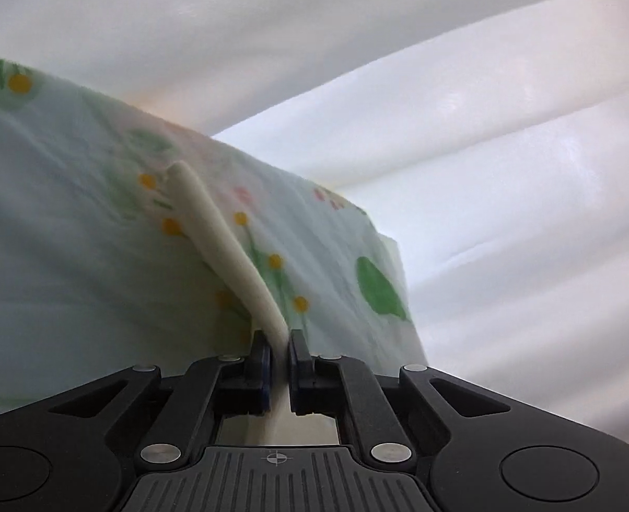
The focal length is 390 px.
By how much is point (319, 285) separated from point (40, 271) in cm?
20.9

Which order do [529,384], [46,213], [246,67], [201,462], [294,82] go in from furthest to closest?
[529,384] → [294,82] → [246,67] → [46,213] → [201,462]

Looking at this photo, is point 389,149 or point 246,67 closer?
point 246,67

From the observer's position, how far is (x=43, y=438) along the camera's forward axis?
0.054 meters

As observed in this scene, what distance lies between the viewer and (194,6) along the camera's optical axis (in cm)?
19.9

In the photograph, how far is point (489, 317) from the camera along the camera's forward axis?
1.273 ft

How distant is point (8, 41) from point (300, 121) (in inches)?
9.51

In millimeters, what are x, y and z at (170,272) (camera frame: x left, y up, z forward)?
(73, -9, 191)

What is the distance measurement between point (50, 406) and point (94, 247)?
0.354 ft

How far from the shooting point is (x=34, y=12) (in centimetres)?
15.0

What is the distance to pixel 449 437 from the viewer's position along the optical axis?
0.067 m

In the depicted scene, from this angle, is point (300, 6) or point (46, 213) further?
point (300, 6)

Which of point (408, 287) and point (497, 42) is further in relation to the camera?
point (408, 287)

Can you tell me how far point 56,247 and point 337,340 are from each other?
20.8 centimetres

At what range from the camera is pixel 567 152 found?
31.0 centimetres

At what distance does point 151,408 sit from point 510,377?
1.322ft

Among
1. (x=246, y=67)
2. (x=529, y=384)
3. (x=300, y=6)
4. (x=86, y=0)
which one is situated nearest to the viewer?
(x=86, y=0)

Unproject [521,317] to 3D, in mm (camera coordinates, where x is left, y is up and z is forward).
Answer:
(-219, -65, 369)

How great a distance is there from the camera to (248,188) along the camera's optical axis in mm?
281

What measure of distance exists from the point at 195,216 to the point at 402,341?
11.23 inches

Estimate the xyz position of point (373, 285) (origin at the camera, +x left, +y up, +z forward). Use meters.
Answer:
(-0.058, -0.029, 0.385)

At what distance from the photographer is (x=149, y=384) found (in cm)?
8.2

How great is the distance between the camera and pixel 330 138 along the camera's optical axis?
0.352 m
